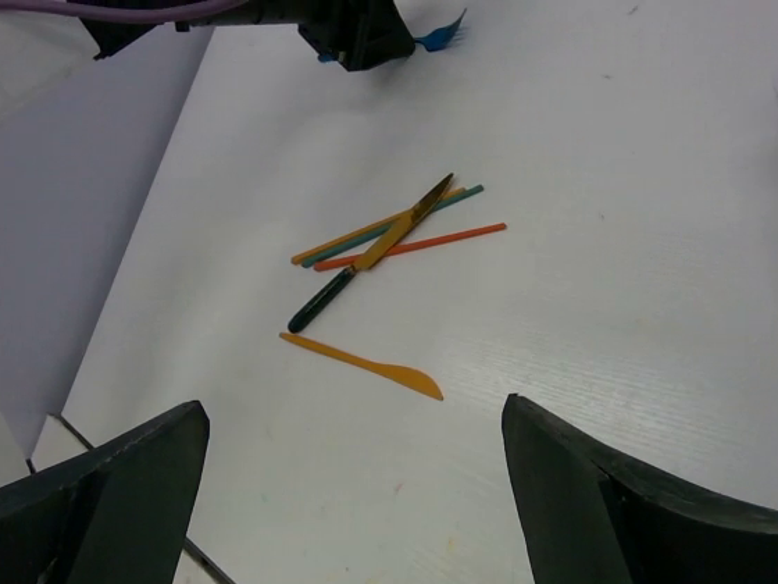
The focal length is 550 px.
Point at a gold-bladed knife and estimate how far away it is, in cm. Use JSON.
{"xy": [421, 209], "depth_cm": 43.5}
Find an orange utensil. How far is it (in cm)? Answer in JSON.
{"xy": [406, 376], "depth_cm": 40.7}
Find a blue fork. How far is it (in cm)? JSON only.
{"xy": [441, 38], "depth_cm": 47.7}
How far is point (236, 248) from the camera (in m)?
0.60
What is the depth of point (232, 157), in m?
0.66
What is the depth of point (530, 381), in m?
0.34
